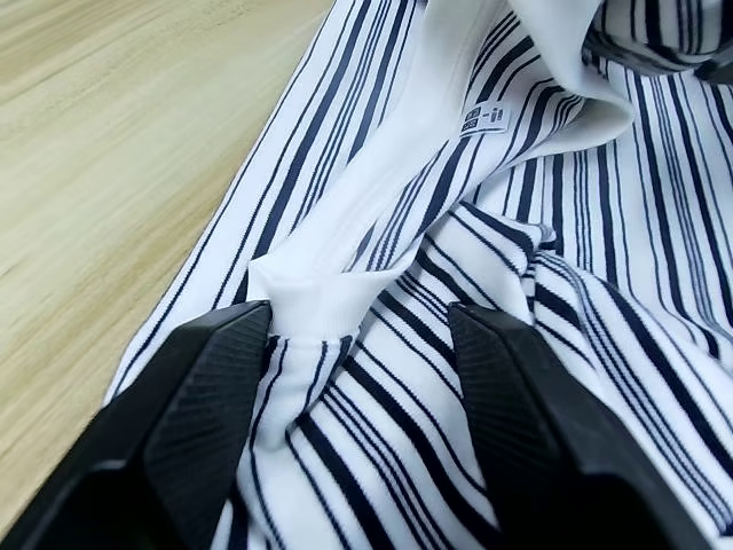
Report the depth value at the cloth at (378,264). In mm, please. 104 mm.
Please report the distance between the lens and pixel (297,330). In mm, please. 92 mm.
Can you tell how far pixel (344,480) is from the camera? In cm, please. 8.1 cm.
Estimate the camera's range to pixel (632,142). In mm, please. 145 mm.
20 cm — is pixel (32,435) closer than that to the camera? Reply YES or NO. YES.
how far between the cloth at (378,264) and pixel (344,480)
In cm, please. 5.8 cm.
